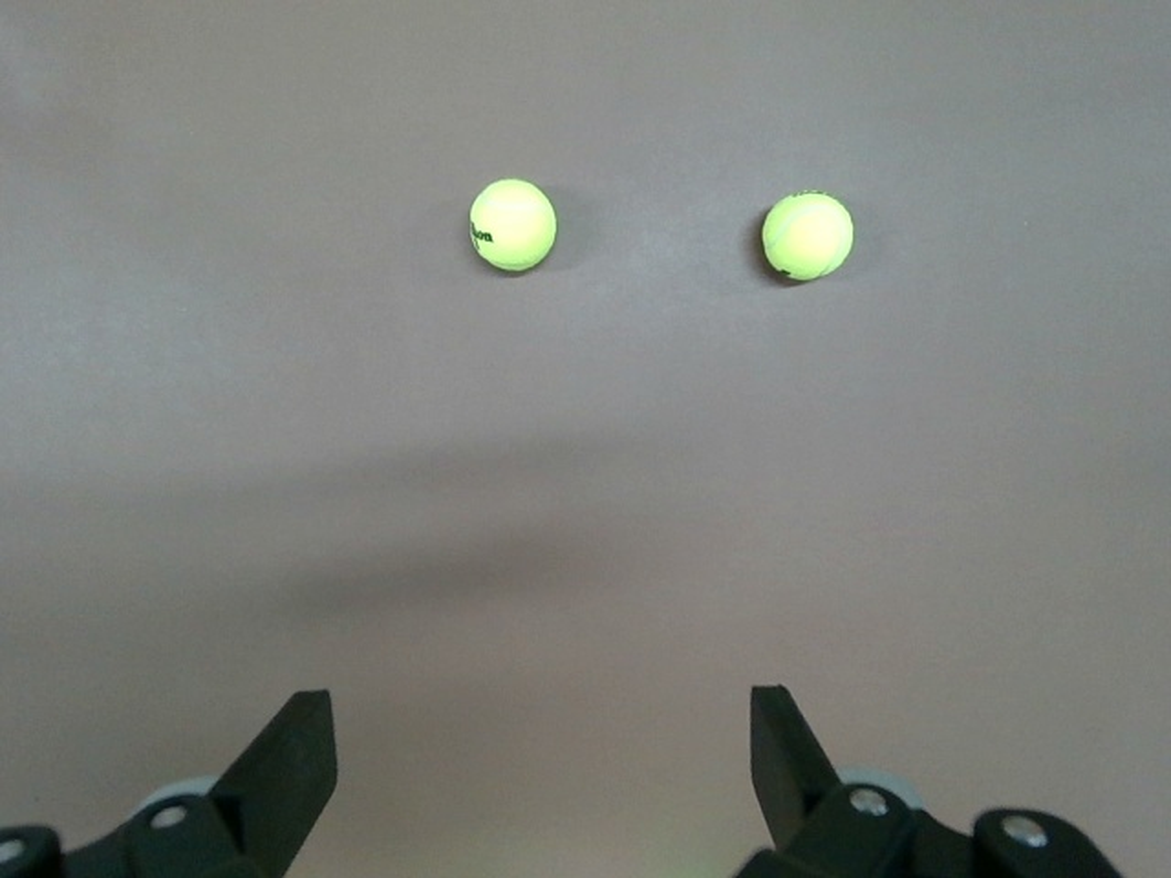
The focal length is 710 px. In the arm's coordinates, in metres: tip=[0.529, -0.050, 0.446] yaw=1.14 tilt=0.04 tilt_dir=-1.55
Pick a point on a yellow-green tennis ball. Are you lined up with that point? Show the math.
Yellow-green tennis ball: at (515, 220)
Going straight down, the gripper lands at: (589, 442)
Error right in the picture ≈ -0.054 m
Error up in the picture ≈ 0.178 m
Picture right, in the arm's axes = (cos(yaw), sin(yaw)) = (cos(1.14), sin(1.14)) = (0.418, 0.909)
Picture up, in the arm's axes = (-sin(yaw), cos(yaw)) = (-0.909, 0.418)
Move = error right * picture right + error up * picture up = -0.054 * (0.418, 0.909) + 0.178 * (-0.909, 0.418) = (-0.184, 0.025) m
Goal = tip + move = (0.529, -0.050) + (-0.184, 0.025) = (0.345, -0.025) m
Length of the move = sqrt((-0.184)^2 + 0.025^2) = 0.186 m
Lined up (within 0.02 m)? 0.186 >= 0.02, so no
